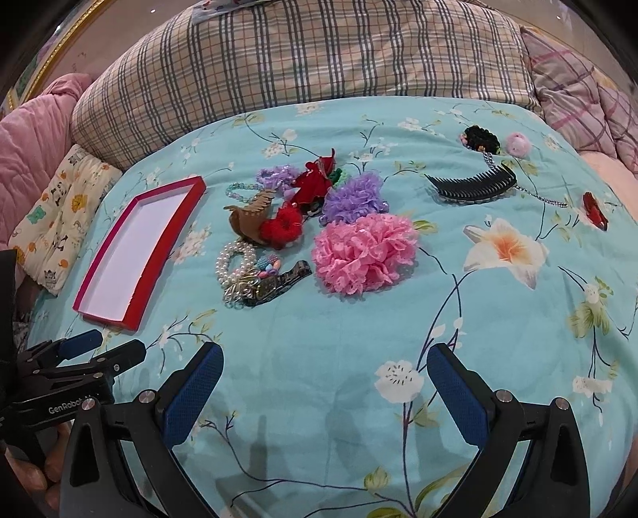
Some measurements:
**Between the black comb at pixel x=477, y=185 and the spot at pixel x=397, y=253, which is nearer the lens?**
The spot at pixel x=397, y=253.

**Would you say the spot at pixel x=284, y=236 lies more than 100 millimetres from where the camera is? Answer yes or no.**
Yes

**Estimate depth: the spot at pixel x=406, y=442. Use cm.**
Depth: 12.1 centimetres.

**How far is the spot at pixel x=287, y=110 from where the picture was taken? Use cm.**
It's about 44.5 centimetres away.

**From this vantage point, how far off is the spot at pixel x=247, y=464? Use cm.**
It's 13.8 centimetres away.

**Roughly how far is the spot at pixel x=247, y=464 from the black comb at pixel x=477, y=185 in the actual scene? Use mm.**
Around 369 millimetres, point to point.

